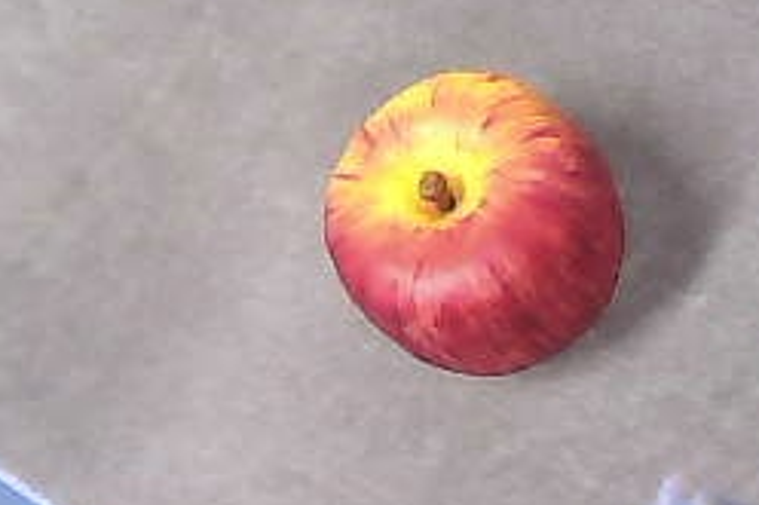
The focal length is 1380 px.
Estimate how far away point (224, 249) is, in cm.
40.8
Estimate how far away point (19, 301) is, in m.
0.428
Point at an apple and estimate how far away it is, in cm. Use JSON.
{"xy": [469, 194], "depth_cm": 32.1}
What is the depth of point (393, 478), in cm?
36.5
